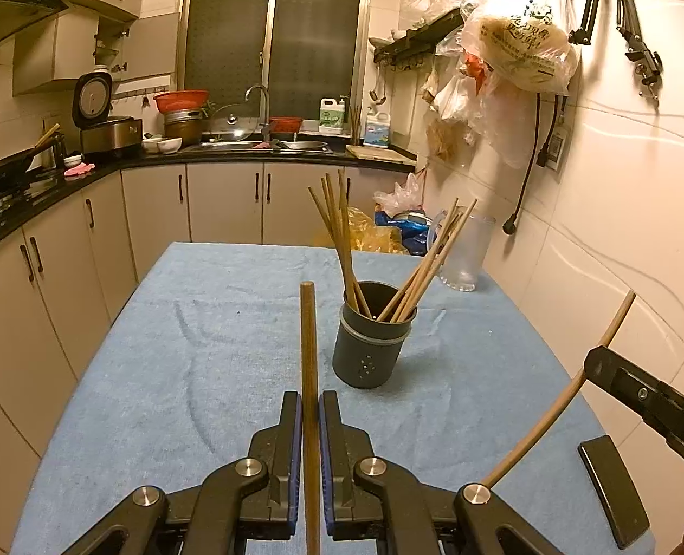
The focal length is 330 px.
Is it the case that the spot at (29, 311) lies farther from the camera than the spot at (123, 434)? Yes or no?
Yes.
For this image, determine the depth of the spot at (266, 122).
1800 mm.
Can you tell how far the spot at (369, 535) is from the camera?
61 mm.
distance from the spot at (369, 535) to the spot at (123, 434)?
314 mm.
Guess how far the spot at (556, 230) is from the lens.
651 mm.
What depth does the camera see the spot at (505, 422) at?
349 mm.
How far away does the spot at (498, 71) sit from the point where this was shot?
605 mm.
